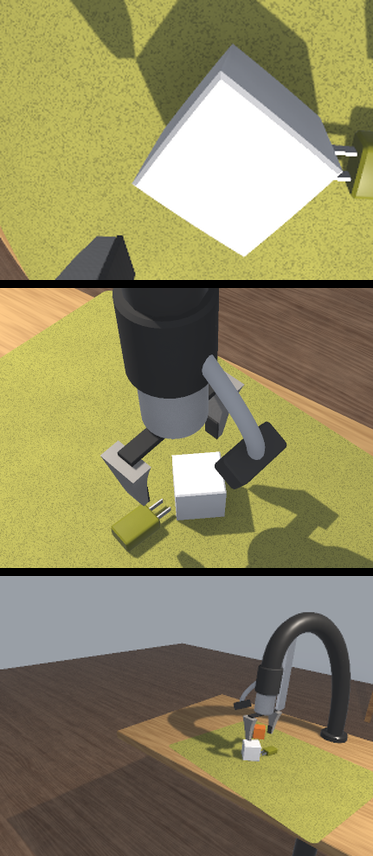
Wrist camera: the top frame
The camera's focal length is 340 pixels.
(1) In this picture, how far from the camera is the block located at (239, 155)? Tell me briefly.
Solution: The range from the camera to the block located at (239, 155) is 10.0 cm.
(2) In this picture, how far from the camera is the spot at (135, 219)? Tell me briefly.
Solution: The range from the camera to the spot at (135, 219) is 18.4 cm.
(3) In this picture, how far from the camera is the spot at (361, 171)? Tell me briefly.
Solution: The range from the camera to the spot at (361, 171) is 12.7 cm.
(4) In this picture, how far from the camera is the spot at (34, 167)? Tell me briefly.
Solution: The range from the camera to the spot at (34, 167) is 18.3 cm.
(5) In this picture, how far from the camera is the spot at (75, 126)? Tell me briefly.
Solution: The range from the camera to the spot at (75, 126) is 16.5 cm.
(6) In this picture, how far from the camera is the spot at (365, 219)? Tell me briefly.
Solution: The range from the camera to the spot at (365, 219) is 15.7 cm.
